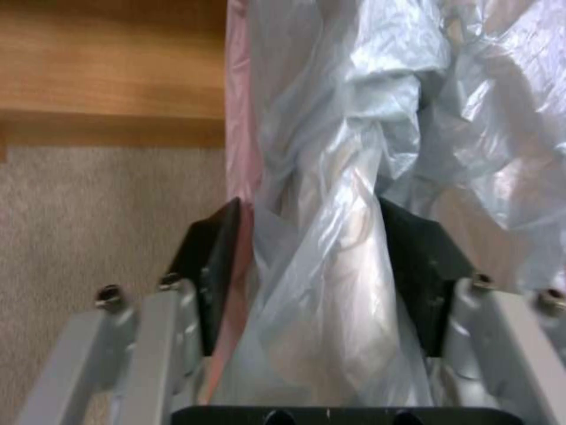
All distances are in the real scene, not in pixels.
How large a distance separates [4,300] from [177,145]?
7.50 inches

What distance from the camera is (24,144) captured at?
0.288 m

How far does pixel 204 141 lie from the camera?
332 millimetres

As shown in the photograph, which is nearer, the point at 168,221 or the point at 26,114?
the point at 26,114

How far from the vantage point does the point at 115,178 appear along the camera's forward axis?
31.2cm

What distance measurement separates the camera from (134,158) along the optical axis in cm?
32.2

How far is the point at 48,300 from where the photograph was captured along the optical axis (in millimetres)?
268

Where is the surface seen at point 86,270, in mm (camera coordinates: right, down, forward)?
(-196, 42, 283)

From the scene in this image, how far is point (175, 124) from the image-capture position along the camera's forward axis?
294mm

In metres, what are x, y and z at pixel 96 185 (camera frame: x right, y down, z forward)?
(-0.200, -0.022, 0.305)

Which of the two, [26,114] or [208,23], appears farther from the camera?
[208,23]

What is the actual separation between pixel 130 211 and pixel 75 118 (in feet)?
0.273

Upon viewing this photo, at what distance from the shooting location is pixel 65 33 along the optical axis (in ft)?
0.888

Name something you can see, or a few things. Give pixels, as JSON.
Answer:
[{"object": "garbage bag", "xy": [329, 236]}]

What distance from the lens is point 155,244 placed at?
1.007ft

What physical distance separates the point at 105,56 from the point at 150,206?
11.8cm

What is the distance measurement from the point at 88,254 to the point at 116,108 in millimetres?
113
